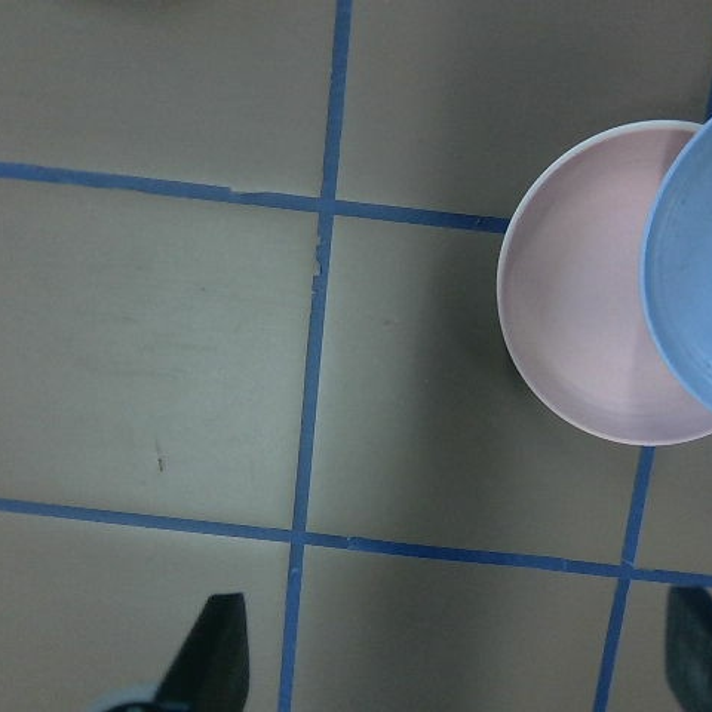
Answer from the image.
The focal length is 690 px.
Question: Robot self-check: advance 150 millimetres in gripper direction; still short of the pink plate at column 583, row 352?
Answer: Yes.

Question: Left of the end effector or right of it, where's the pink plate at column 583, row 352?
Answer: right

